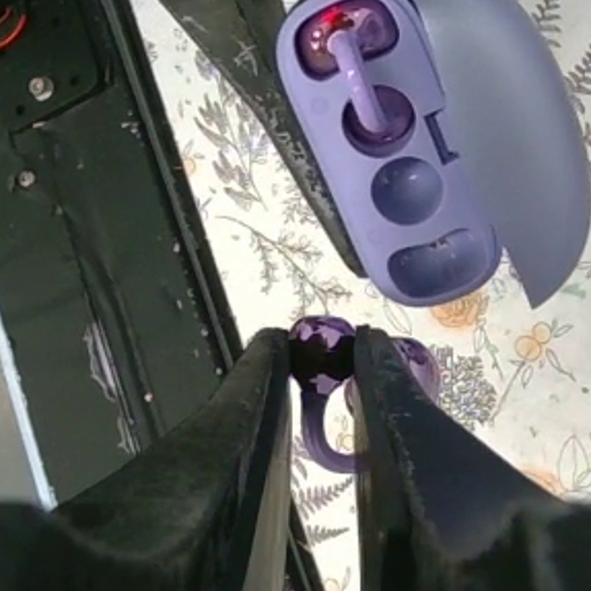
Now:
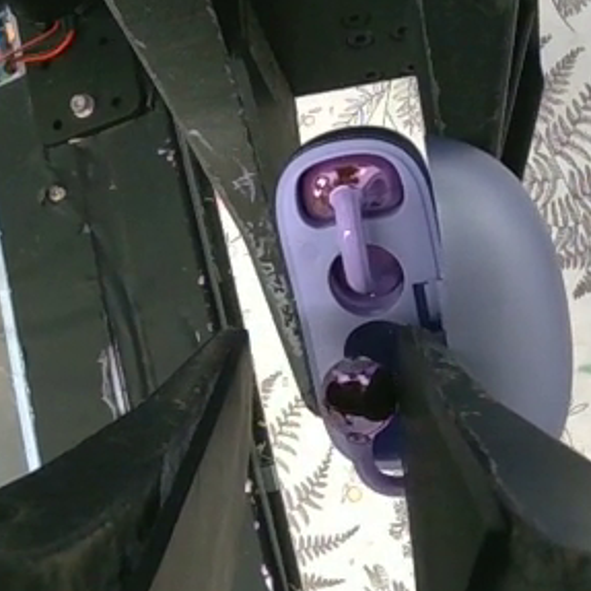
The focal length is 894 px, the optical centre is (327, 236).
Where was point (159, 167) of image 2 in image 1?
[124, 141]
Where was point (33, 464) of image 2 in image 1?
[31, 449]
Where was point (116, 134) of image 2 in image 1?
[78, 113]
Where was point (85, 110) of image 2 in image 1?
[45, 92]
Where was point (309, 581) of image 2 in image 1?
[314, 534]
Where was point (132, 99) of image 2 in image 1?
[90, 76]
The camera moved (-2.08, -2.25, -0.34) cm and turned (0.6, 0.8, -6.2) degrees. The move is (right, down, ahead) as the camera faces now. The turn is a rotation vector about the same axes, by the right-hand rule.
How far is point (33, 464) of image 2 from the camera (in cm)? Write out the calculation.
Match in image 1: (31, 449)
Lens distortion: small
Corrected for the turn = (31, 449) rotated by (-0.6, -0.8, 6.2) degrees = (-6, 426)
Shift in x = -6 - 33 = -39 px
Pixels from centre = -6 - 327 = -333 px
Depth = (focal length * move right - pixels from centre * move ahead) / shift = (894 * (-2.08) - (-333) * (-0.34)) / (-39) = (-1859.52 - 113.22) / (-39) = -1972.74 / (-39) = 50.6 cm
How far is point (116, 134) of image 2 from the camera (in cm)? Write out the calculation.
Match in image 1: (78, 113)
Lens distortion: small
Corrected for the turn = (78, 113) rotated by (-0.6, -0.8, 6.2) degrees = (79, 95)
Shift in y = 95 - 134 = -39 px
Pixels from centre = 95 - 236 = -141 px
Depth = (focal length * move down - pixels from centre * move ahead) / shift = (894 * (-2.25) - (-141) * (-0.34)) / (-39) = (-2011.5 - 47.94) / (-39) = -2059.44 / (-39) = 52.8 cm
